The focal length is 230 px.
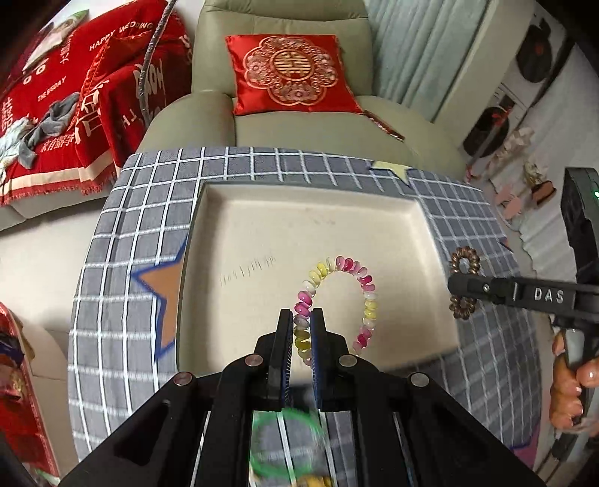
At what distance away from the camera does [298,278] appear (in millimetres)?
243

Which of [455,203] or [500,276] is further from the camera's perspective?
[455,203]

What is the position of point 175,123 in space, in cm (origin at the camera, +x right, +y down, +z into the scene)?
(-30.5, -31.9, 42.8)

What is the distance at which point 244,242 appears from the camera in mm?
252

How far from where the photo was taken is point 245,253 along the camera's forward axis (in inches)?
9.70

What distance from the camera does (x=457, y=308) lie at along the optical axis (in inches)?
6.42

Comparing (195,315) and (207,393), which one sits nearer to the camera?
(207,393)

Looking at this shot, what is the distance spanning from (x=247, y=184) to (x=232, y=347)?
0.180 metres

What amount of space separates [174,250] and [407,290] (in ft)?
0.922

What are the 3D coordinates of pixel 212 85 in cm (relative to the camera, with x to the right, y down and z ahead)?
(-34.3, -65.7, 66.0)

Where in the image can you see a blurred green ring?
(284, 441)

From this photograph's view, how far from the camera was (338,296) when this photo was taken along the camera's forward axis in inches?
9.49

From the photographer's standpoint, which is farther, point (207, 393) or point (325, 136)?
point (325, 136)

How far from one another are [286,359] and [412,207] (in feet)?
0.997

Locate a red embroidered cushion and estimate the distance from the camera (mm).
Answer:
(292,75), 560 mm

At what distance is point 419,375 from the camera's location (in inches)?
2.52

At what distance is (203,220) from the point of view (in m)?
0.244

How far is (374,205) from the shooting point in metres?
0.306

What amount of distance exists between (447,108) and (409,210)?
33.28 inches

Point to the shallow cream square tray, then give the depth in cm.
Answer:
(239, 232), 25.7 cm
